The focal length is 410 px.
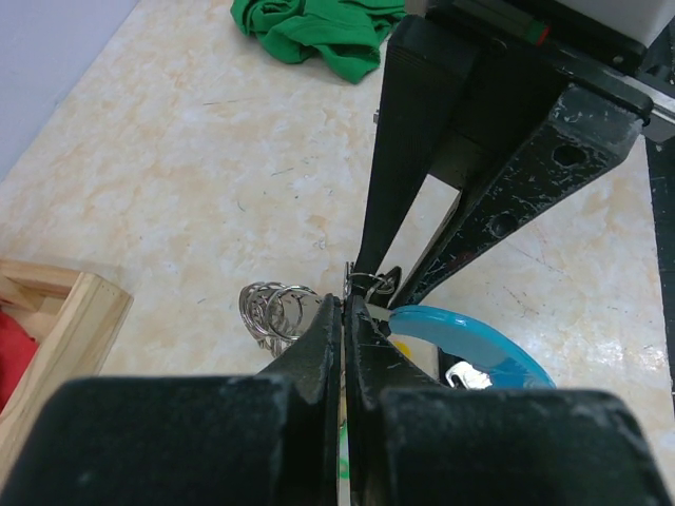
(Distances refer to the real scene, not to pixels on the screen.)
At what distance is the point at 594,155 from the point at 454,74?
3.9cm

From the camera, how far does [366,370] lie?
83 millimetres

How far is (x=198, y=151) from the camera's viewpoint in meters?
0.464

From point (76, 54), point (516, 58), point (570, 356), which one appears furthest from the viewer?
point (76, 54)

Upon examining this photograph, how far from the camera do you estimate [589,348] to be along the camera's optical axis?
0.287 m

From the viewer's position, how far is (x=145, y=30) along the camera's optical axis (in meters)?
0.623

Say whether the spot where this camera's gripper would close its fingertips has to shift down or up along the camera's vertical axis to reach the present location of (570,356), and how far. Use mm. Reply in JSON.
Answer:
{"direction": "down", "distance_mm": 53}

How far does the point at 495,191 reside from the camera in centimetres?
12.2

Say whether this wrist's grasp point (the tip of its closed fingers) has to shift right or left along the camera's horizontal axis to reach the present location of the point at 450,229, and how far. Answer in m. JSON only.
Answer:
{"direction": "right", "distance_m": 0.036}

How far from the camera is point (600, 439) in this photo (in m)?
0.031

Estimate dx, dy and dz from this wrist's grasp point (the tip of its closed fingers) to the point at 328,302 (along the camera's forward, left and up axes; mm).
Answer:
(-13, 6, 3)

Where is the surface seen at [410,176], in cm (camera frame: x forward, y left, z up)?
(13.4, -2.2, 2.5)

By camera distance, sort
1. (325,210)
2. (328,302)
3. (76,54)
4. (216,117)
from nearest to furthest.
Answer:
(328,302), (325,210), (216,117), (76,54)

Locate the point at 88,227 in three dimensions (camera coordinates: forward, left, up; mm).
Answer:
(441, 275, 28)

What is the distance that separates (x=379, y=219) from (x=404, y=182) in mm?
18

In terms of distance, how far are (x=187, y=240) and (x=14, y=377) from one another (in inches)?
7.01

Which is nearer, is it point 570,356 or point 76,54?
point 570,356

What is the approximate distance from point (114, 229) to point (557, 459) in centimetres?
47.8

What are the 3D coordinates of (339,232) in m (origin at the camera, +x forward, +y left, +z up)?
(0.375, 0.004, 0.019)

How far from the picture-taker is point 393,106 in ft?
0.388

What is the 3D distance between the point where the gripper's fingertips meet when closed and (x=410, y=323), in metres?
0.027

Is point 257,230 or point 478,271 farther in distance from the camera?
point 257,230

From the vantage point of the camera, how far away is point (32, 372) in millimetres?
303

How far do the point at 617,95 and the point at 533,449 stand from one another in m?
0.098

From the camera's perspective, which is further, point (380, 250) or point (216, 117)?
point (216, 117)

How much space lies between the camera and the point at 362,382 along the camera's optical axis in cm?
7.5

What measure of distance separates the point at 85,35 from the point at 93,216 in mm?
334
